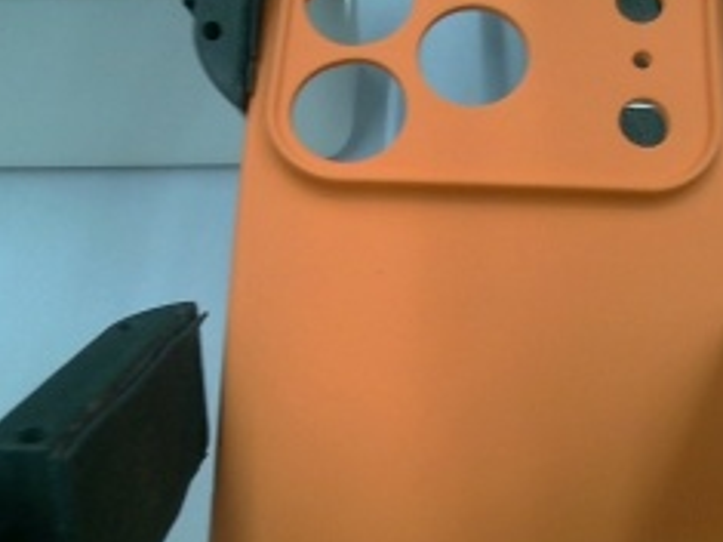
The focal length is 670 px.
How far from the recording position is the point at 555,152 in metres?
0.100

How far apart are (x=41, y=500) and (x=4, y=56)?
23.8 cm

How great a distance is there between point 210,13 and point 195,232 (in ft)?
0.613

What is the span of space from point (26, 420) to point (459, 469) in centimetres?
5.6

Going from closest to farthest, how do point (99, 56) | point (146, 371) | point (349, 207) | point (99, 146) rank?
point (146, 371) < point (349, 207) < point (99, 56) < point (99, 146)

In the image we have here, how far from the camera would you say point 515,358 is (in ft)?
0.315

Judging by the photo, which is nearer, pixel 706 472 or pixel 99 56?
pixel 706 472

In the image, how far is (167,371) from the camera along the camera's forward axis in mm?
86

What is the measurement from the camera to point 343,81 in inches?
10.55

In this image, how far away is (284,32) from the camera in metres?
0.108

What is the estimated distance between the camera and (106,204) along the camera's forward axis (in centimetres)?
29.8

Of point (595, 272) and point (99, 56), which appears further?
point (99, 56)

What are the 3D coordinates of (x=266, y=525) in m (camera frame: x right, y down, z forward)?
(-0.014, 0.036, 0.095)

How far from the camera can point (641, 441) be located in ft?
0.305

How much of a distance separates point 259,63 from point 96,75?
0.576 feet

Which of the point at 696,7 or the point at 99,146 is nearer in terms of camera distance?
the point at 696,7

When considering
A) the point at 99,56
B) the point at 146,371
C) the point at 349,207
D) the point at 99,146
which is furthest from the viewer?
the point at 99,146

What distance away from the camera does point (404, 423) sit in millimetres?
96

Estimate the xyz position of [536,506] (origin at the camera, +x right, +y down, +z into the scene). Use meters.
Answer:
(0.025, 0.034, 0.093)

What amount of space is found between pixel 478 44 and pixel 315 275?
0.858ft

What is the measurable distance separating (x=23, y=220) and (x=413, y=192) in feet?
0.815

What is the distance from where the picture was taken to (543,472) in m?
0.093

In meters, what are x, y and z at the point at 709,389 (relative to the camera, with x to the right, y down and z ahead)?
(0.050, 0.017, 0.092)
